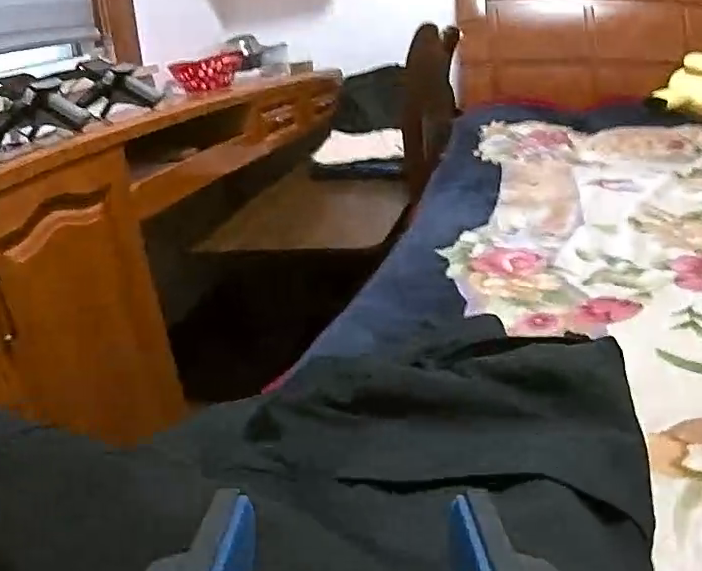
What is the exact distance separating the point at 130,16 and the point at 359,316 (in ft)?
4.585

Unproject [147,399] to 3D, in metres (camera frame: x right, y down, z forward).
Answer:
(-0.368, 0.201, 1.053)

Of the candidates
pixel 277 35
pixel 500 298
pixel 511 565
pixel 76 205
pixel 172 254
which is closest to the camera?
pixel 511 565

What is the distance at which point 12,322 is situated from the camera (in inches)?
29.45

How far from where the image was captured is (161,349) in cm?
109.7

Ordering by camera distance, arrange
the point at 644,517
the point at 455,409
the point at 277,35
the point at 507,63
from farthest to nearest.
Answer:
the point at 277,35
the point at 507,63
the point at 455,409
the point at 644,517

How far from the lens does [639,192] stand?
110.0 cm

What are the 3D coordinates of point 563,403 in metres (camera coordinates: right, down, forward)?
(0.110, 0.060, 0.300)

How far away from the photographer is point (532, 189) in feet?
3.868

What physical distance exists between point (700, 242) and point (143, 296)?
93.1 cm

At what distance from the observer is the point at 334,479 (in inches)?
10.22

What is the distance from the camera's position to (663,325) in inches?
23.80

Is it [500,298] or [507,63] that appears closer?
[500,298]

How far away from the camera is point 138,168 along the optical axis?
3.629 ft

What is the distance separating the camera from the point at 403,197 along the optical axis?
141.1cm

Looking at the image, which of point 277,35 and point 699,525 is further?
point 277,35

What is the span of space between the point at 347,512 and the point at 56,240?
76.1 centimetres

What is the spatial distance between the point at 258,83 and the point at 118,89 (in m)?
0.545

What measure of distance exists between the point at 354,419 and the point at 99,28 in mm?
1679

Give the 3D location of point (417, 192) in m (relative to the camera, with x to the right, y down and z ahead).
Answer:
(0.145, -0.204, 1.324)

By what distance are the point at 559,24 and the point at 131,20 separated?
1310 mm

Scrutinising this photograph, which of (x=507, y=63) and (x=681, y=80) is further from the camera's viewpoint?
(x=507, y=63)

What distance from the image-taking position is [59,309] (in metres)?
0.839
